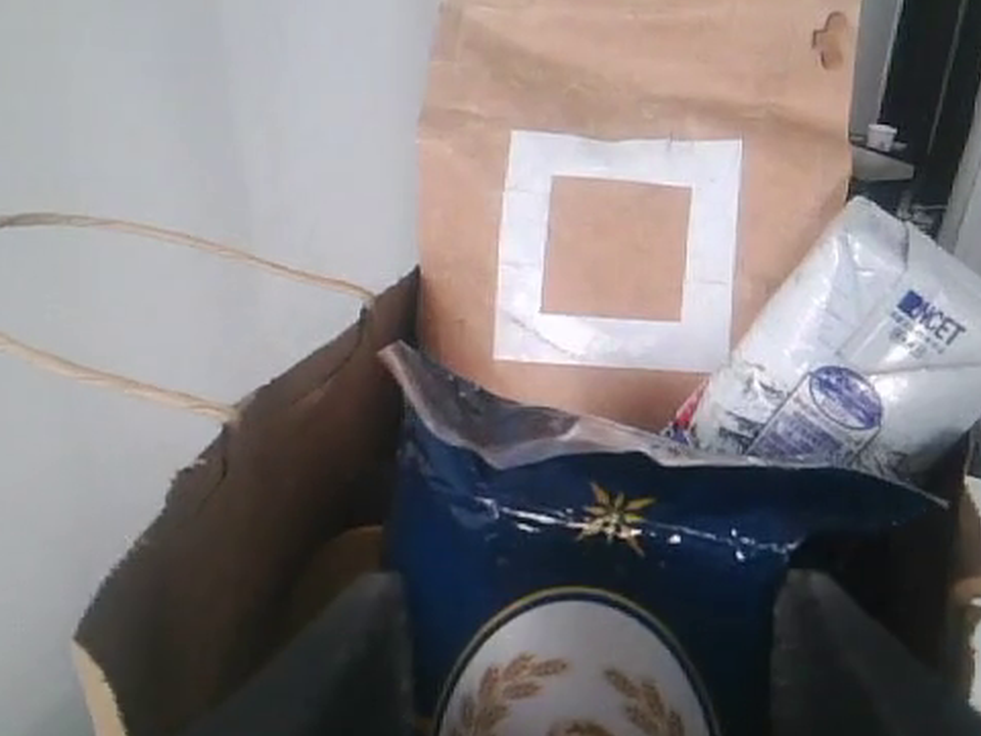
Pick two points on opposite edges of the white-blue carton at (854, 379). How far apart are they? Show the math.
True size ≈ 4.6 cm
Endpoints: (765, 310), (944, 449)
Apparent size = √((944 − 765)² + (449 − 310)²) = 227 px
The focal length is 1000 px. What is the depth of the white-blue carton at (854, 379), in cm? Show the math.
Depth = focal length × true size / apparent size = 1000 × 4.6 / 227 = 20.3 cm
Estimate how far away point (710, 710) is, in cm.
16.5
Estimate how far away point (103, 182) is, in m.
0.435
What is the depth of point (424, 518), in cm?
17.9
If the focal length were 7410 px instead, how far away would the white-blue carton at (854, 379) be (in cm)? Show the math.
Depth = focal length × true size / apparent size = 7410 × 4.6 / 227 = 150.2 cm
